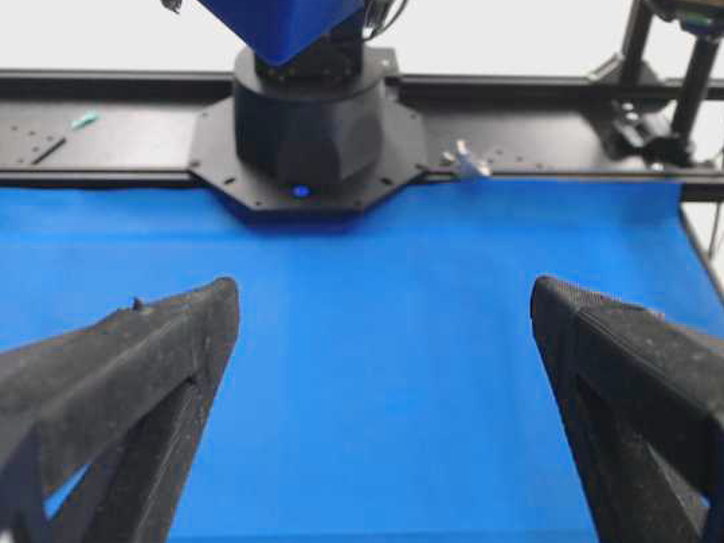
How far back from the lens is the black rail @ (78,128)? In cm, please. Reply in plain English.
The camera is 78.6 cm from the black rail @ (78,128).
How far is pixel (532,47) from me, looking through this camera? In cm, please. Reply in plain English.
Approximately 97.0 cm.
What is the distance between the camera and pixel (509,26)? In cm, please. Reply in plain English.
Around 101.4 cm.
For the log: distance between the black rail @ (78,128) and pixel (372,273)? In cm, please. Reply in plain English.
33.0 cm or so.
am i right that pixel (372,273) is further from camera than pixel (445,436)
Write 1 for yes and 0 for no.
1
